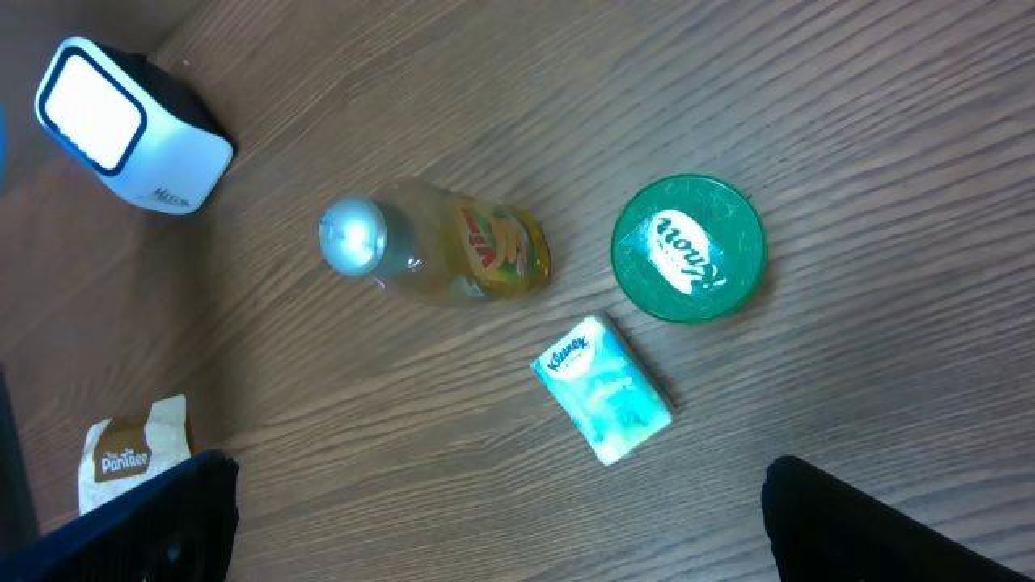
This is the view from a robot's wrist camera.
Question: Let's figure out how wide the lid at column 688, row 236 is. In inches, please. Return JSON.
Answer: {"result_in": 2.5}

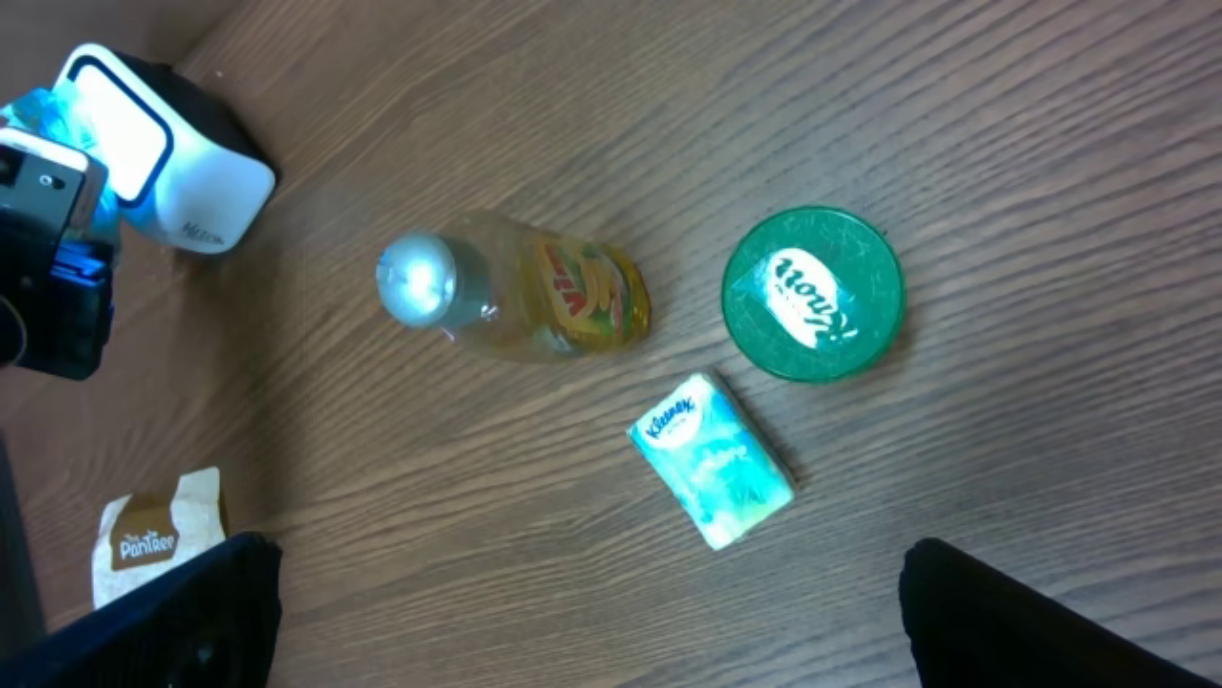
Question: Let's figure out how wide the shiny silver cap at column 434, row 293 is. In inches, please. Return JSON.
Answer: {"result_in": 1.4}

